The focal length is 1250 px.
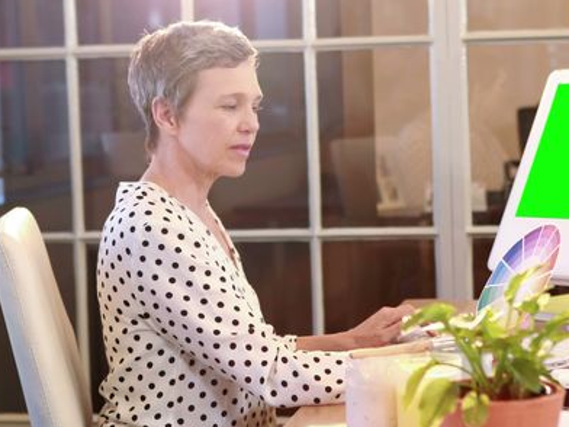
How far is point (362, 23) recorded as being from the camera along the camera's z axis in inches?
129

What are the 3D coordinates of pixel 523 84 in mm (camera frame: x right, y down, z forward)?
(621, -334, 3231)

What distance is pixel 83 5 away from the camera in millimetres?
3421

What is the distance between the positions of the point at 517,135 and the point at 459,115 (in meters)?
0.16

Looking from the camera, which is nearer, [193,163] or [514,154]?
[193,163]

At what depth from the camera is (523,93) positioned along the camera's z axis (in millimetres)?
3237

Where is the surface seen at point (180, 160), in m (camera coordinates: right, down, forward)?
(-0.17, -0.09, 2.08)

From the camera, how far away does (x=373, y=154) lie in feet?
10.9

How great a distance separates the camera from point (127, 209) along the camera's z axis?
193 centimetres

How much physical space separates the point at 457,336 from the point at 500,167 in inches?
84.9

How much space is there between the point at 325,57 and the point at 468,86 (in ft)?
1.26

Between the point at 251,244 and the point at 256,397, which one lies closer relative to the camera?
the point at 256,397

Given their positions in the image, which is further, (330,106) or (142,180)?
(330,106)

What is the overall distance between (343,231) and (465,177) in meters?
0.36

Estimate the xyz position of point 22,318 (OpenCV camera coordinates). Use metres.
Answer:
(-0.37, 0.15, 1.79)

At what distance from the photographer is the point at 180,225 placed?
1901 mm

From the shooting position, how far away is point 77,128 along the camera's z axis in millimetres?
3458

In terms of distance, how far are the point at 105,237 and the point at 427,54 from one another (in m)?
1.52

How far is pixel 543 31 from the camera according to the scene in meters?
3.20

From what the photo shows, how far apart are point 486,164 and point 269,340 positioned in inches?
61.5

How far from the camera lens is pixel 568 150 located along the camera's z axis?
228 cm
